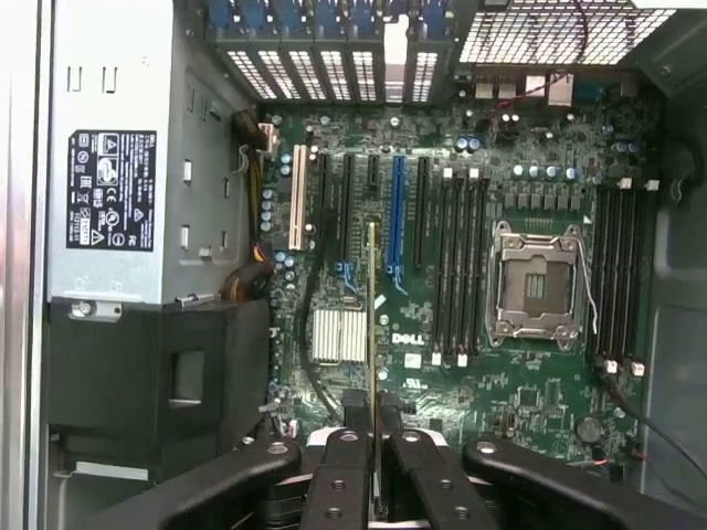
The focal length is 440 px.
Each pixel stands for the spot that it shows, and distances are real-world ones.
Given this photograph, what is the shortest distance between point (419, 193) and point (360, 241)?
0.062 m

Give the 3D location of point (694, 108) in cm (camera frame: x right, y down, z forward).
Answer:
(24.6, -11.6, 30.9)

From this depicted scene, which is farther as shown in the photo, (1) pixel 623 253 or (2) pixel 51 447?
(1) pixel 623 253

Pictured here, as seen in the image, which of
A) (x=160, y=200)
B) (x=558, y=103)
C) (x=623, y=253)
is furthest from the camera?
(x=623, y=253)

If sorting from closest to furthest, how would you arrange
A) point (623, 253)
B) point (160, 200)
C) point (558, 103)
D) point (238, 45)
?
1. point (160, 200)
2. point (238, 45)
3. point (558, 103)
4. point (623, 253)

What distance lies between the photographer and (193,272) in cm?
27.1

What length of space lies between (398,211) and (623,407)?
0.742 feet

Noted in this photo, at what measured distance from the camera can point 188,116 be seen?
0.830ft

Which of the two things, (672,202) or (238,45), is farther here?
(672,202)

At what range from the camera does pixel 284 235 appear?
372 millimetres

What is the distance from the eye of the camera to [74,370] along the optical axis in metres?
0.236

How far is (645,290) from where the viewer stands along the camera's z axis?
0.346 meters

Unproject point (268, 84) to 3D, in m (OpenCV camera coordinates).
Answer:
(-0.063, -0.141, 0.328)

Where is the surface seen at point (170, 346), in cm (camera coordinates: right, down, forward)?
(-9.9, 4.1, 23.7)

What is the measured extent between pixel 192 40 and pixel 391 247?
200 mm

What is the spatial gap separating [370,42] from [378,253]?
0.536 ft

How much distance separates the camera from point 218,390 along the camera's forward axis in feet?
0.848

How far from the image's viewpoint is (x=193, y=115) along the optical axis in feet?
0.849

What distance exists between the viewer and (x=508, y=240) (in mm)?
352

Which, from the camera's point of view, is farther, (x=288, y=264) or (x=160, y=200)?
(x=288, y=264)

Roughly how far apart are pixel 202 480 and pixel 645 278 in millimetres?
373

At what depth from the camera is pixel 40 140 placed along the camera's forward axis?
9.22 inches

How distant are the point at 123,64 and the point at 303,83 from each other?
0.433ft
